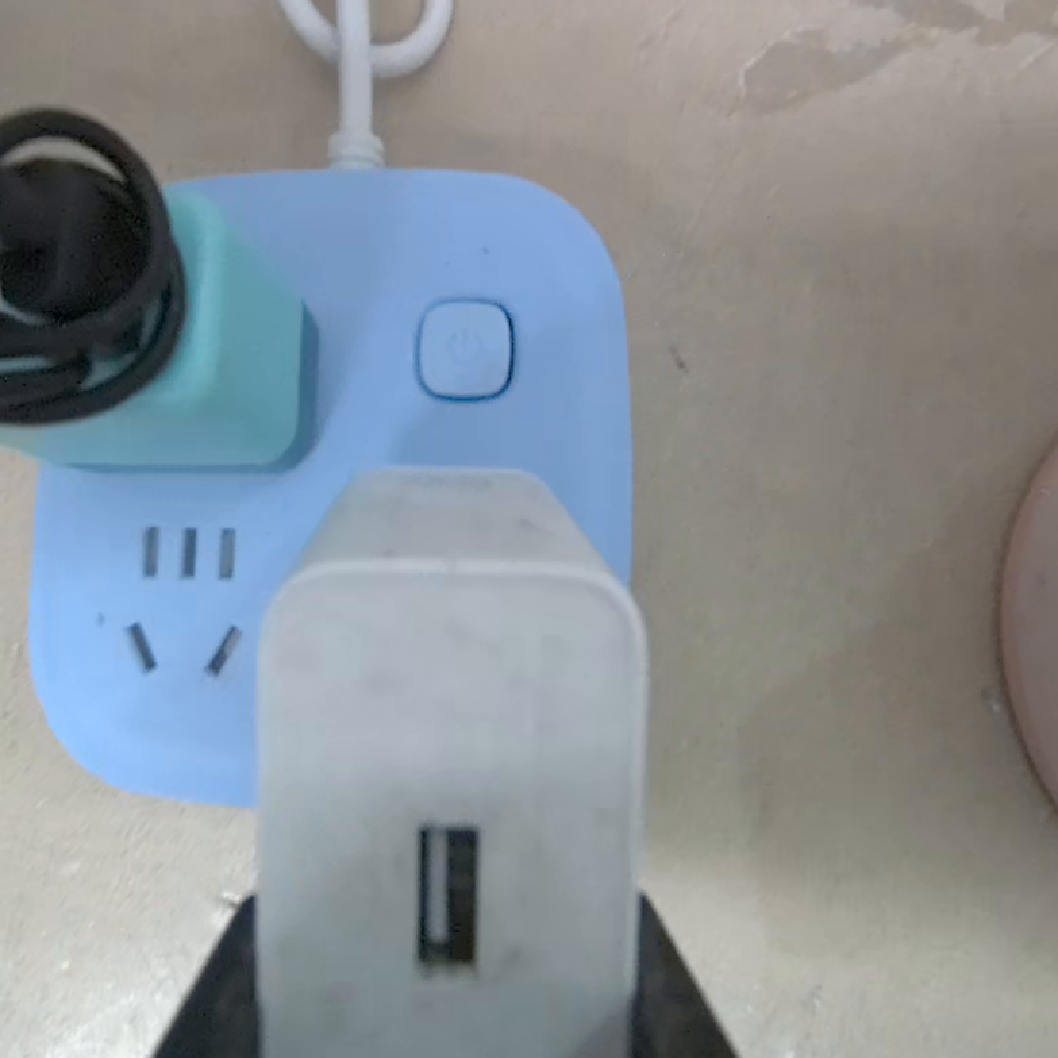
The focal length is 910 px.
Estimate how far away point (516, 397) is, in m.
0.156
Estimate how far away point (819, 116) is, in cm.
18.5
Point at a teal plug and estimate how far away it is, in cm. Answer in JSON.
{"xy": [226, 408], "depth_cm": 12.2}
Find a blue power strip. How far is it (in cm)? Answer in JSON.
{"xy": [450, 273], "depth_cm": 15.8}
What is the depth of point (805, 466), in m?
0.175
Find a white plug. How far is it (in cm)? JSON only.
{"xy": [450, 657], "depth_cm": 7.4}
